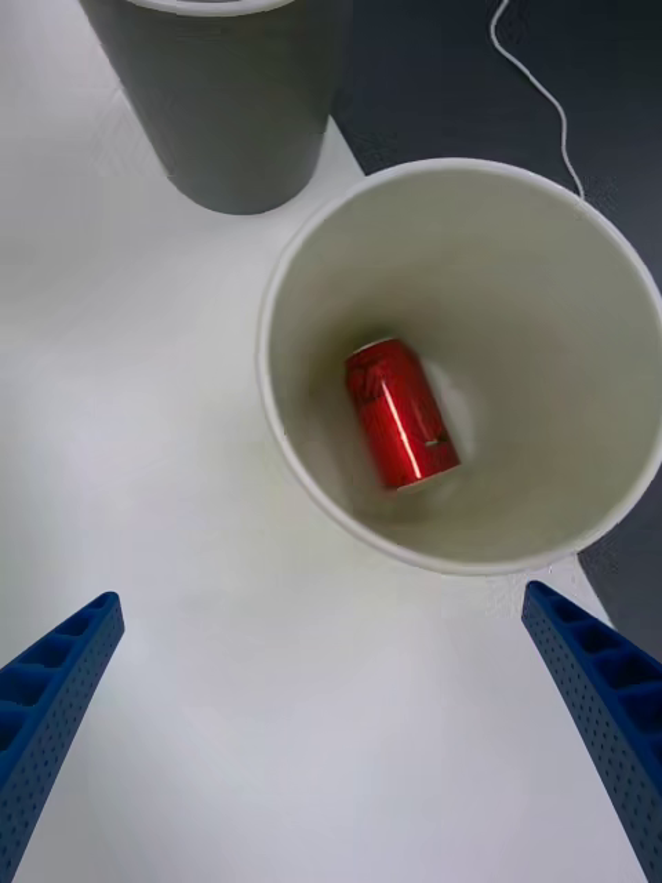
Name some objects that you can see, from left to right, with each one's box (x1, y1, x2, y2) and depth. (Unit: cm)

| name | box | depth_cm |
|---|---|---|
| gray bucket | [80, 0, 352, 214] | 36.3 |
| white bucket | [258, 159, 662, 574] | 35.5 |
| red soda can | [346, 339, 461, 490] | 41.2 |

